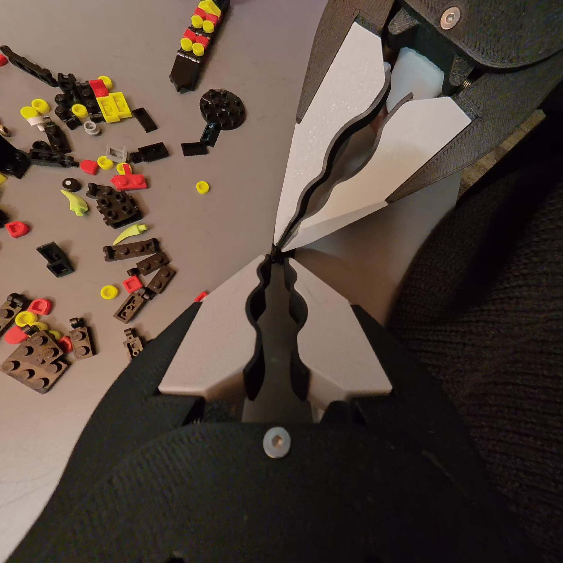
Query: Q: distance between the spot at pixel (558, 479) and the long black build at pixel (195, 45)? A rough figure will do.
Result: 13 in
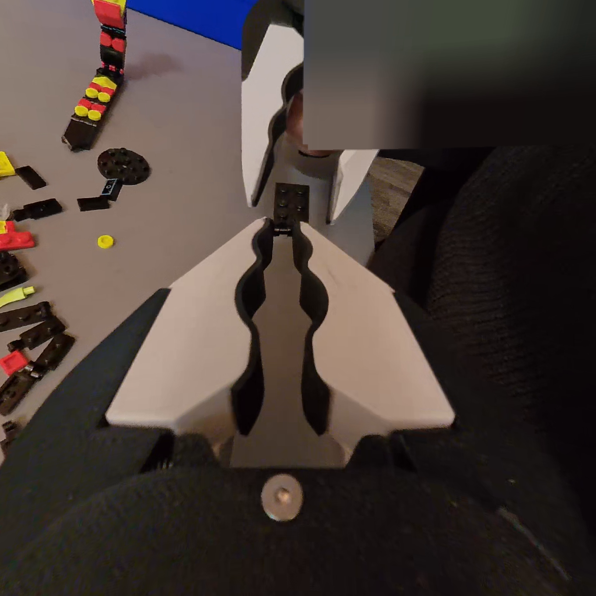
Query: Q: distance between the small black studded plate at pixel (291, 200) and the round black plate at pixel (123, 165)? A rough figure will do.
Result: 6 in
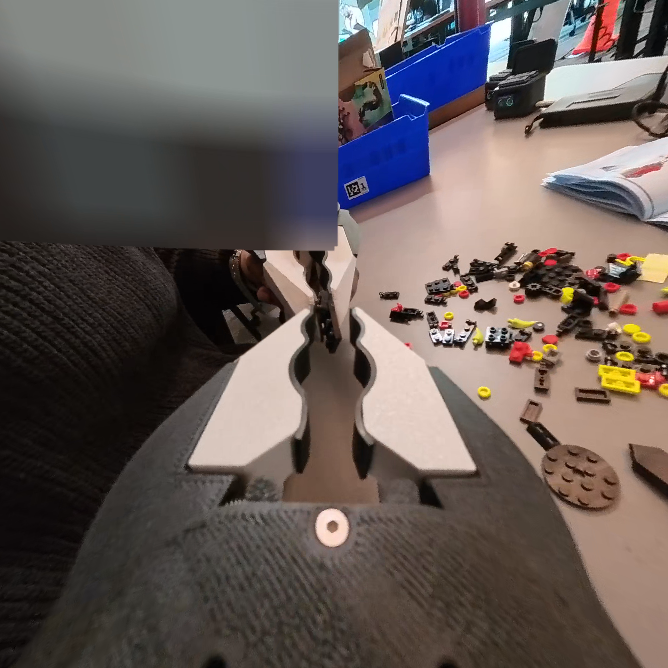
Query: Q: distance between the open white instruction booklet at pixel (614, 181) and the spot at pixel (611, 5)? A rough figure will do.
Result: 154 in
